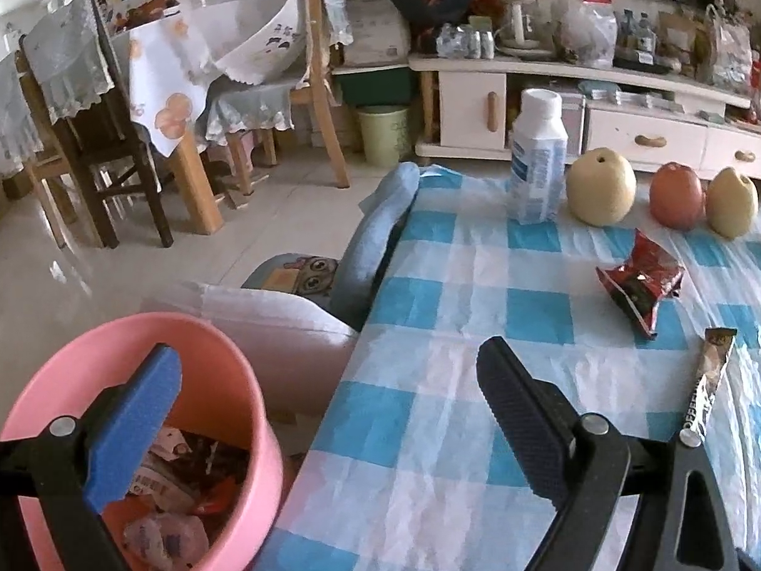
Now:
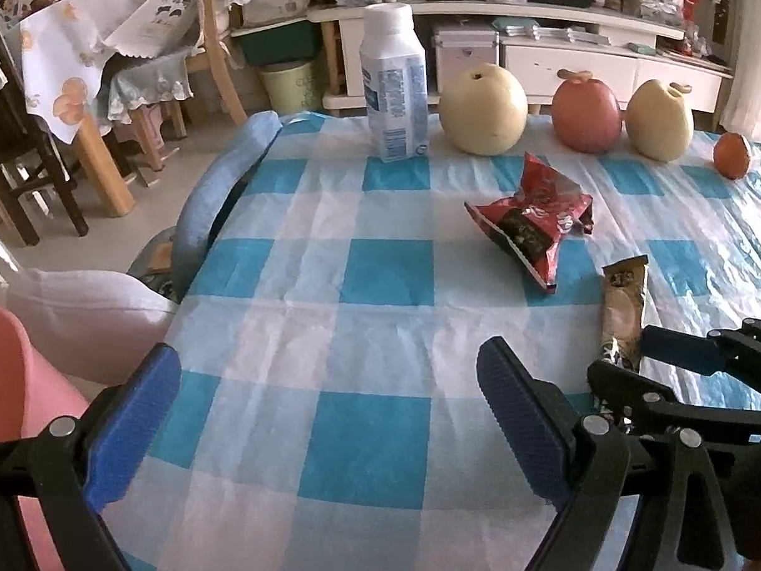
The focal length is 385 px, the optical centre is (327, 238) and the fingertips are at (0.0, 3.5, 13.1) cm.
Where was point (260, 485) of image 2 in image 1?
[456, 478]
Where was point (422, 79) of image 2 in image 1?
[563, 159]
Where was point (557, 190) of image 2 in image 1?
[659, 261]
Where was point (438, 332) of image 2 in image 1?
[578, 363]
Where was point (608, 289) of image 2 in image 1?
[706, 344]
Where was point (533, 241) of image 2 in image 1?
[643, 299]
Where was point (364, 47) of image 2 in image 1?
[521, 125]
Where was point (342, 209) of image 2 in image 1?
[494, 261]
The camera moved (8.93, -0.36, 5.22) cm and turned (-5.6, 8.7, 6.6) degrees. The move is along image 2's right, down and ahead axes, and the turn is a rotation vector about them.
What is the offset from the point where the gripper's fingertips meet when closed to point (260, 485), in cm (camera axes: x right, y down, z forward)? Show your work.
In image 1: (456, 478)
Lens distortion: too large to triangulate
Depth by eye ≈ 14.7 cm
Right of the camera ≈ -3.1 cm
Down from the camera ≈ 11.3 cm
From the fingertips = (right, down, depth) - fingertips = (-3.1, 11.3, 14.7) - (0.0, 3.5, 13.1) = (-3.1, 7.8, 1.6) cm
If I closed now, would that point be between the fingertips? no
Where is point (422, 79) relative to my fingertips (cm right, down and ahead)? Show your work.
In image 1: (563, 159)
Lens distortion: too large to triangulate
Depth by eye ≈ 28.3 cm
Right of the camera ≈ 7.6 cm
Down from the camera ≈ -12.7 cm
From the fingertips = (right, down, depth) - fingertips = (7.6, -12.7, 28.3) - (0.0, 3.5, 13.1) = (7.6, -16.2, 15.2) cm
If I closed now, would that point be between the fingertips? no
